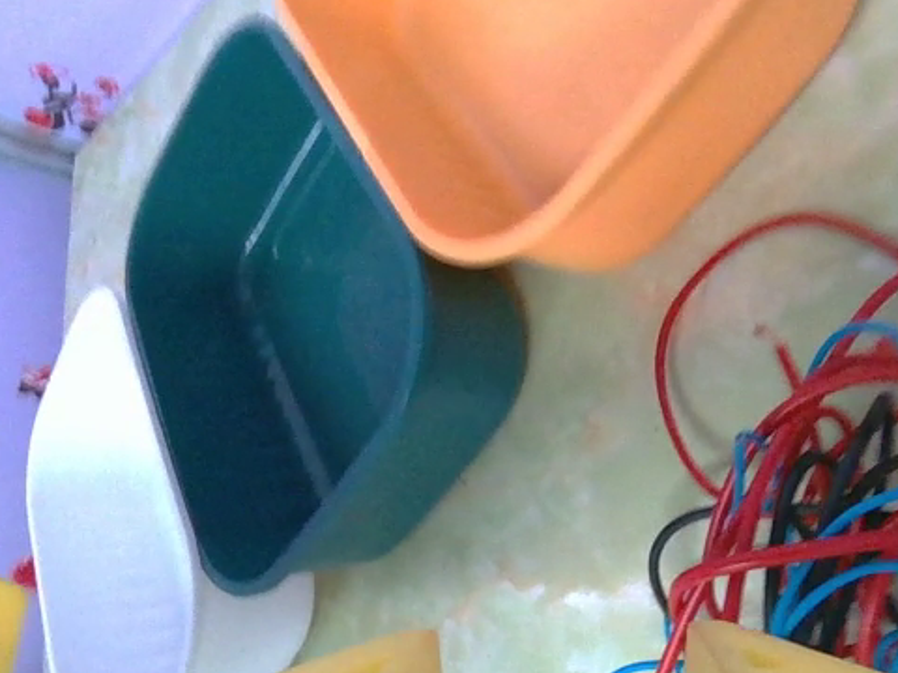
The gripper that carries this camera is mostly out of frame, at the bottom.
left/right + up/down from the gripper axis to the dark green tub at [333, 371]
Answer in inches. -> 4.2 inches to the left and 2.9 inches down
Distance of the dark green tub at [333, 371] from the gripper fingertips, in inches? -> approx. 11.2 inches
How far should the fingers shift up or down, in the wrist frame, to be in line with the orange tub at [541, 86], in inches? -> 2.2 inches up
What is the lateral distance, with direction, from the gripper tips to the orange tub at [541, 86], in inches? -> 0.2 inches to the left
